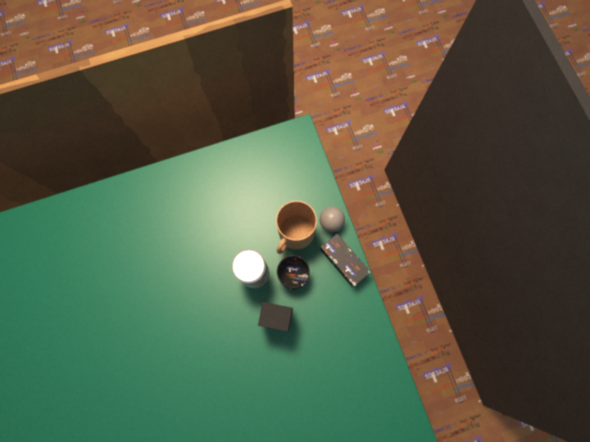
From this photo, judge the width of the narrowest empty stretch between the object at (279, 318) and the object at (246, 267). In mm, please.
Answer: 40
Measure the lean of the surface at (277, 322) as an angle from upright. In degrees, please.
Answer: 90
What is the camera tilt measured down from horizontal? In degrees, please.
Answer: 76
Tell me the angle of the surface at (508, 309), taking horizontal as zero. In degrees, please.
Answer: 90
